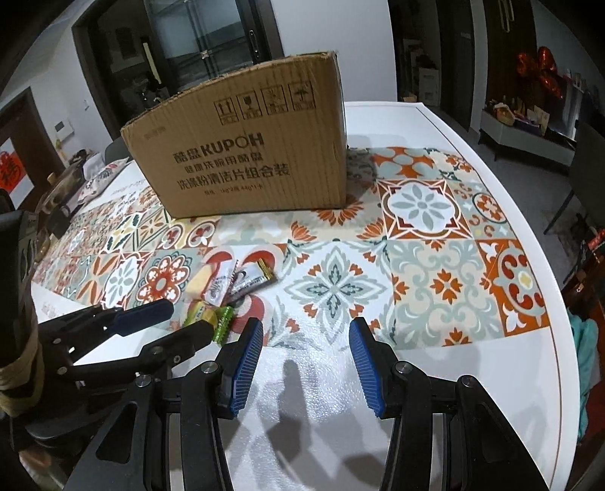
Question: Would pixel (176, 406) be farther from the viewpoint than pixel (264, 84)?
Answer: No

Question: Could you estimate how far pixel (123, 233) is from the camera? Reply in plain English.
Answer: Its depth is about 30.9 centimeters.

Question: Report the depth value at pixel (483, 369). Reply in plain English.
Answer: Maybe 11.5 centimeters.

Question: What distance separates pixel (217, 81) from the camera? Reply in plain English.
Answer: Its depth is about 13.1 centimeters.

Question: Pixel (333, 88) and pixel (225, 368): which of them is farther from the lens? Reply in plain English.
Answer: Pixel (333, 88) is the more distant one.

